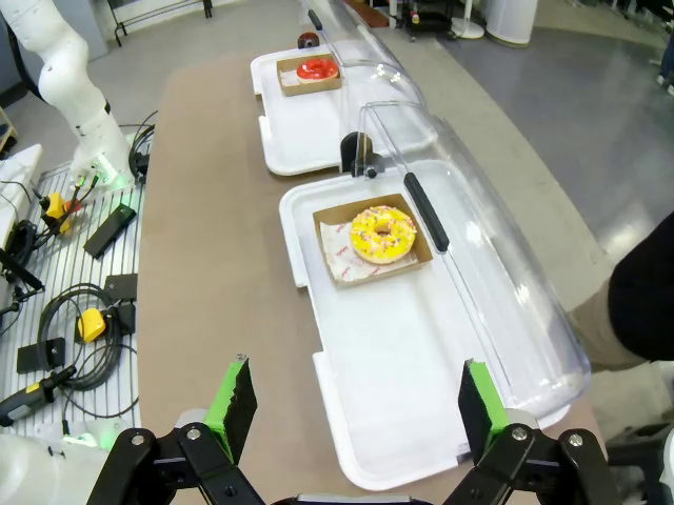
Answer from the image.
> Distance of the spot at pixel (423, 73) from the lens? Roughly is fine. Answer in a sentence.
From the lens, the spot at pixel (423, 73) is about 236 cm away.
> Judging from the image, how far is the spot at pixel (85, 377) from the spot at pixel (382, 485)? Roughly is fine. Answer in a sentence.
The distance from the spot at pixel (85, 377) to the spot at pixel (382, 485) is 59 cm.
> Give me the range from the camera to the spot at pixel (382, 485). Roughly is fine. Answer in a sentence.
Along the camera's viewing axis, the spot at pixel (382, 485) is 37 cm out.
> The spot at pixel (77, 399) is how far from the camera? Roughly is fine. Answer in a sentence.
The spot at pixel (77, 399) is at a depth of 59 cm.
